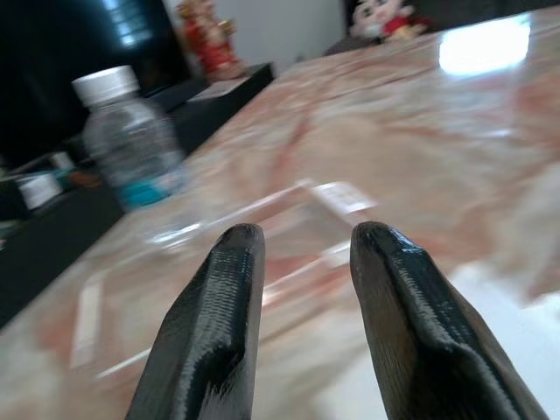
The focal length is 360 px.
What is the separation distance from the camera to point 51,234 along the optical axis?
858 mm

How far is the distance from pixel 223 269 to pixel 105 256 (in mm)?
277

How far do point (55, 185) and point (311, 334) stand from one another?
3.061 ft

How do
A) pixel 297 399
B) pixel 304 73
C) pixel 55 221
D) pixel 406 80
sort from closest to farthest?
pixel 297 399, pixel 406 80, pixel 304 73, pixel 55 221

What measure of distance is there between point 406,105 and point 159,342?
1.365 feet

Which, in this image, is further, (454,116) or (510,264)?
(454,116)

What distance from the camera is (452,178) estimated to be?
26.6 cm

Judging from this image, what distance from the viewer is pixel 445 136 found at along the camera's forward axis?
326 mm

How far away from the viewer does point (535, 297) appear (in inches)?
6.50

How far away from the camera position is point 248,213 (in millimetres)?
297

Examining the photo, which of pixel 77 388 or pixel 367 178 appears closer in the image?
pixel 77 388

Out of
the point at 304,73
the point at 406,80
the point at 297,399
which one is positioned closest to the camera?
the point at 297,399

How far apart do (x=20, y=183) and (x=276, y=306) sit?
91.4cm

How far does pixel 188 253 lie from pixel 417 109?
0.294 metres

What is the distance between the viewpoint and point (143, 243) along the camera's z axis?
0.988 feet

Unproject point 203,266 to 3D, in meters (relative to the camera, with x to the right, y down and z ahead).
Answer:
(-0.016, 0.012, 0.072)

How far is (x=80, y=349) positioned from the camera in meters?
0.219

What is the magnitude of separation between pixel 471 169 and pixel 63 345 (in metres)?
0.315

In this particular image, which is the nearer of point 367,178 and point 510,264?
point 510,264

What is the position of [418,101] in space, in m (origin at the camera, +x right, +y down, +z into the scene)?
(0.159, -0.123, 0.415)

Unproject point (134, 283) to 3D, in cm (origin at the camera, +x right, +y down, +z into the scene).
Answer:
(-11.1, 5.7, 26.1)

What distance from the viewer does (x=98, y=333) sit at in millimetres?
226

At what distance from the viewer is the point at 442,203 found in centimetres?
24.5
